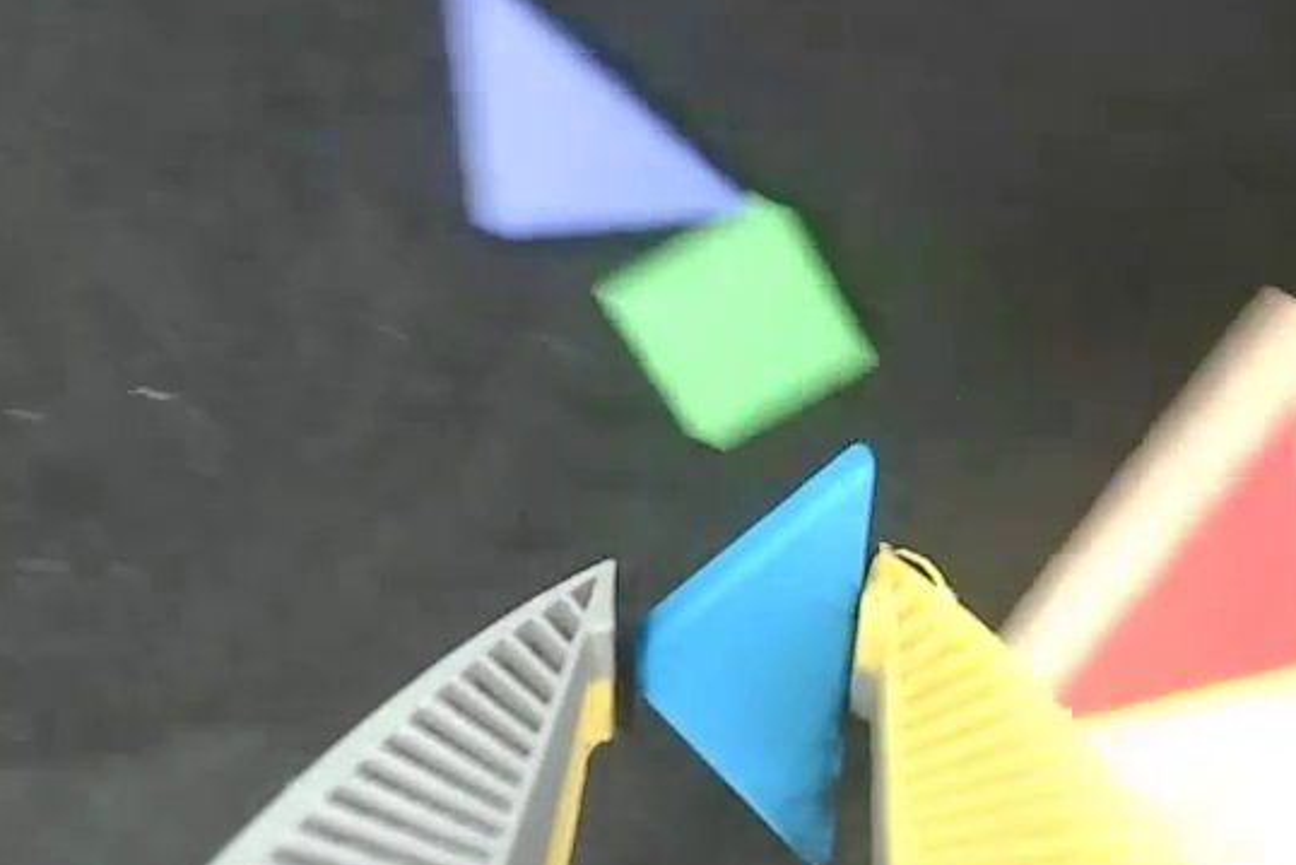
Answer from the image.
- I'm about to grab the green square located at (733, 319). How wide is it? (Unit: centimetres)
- 4.0 centimetres
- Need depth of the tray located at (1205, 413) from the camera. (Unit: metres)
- 0.217 metres
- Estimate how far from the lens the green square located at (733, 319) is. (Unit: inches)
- 8.2 inches
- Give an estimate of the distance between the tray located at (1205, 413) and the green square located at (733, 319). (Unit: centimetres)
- 9.5 centimetres
